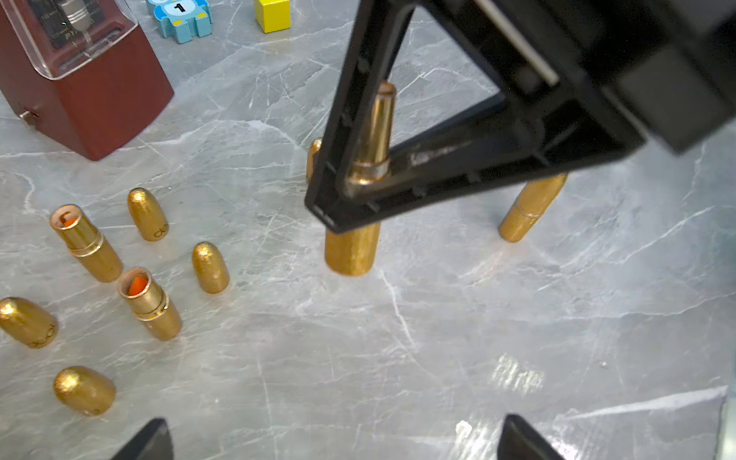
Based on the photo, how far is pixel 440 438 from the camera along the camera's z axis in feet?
0.760

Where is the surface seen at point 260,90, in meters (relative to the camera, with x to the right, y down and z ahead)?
(-0.101, -0.121, 0.357)

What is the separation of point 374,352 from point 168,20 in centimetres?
35.2

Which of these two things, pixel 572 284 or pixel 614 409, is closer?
pixel 614 409

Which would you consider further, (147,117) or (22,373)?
(147,117)

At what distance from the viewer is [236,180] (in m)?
0.302

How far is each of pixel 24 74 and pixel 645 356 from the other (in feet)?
1.477

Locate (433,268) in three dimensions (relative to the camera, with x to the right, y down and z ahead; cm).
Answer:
(4.5, 2.5, 28.6)

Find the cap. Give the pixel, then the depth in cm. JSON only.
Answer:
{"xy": [377, 139], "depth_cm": 11.2}

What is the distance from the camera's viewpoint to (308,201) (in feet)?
0.415

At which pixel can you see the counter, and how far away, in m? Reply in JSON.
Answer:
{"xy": [397, 386], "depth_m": 0.242}

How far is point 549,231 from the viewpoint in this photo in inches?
12.43

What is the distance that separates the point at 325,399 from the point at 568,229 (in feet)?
0.715

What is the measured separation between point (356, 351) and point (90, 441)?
0.150 meters

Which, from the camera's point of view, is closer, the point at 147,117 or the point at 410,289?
the point at 410,289

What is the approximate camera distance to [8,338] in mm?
224

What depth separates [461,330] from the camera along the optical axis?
0.266 meters

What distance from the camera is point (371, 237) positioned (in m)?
0.132

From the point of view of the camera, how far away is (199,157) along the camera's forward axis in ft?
1.015
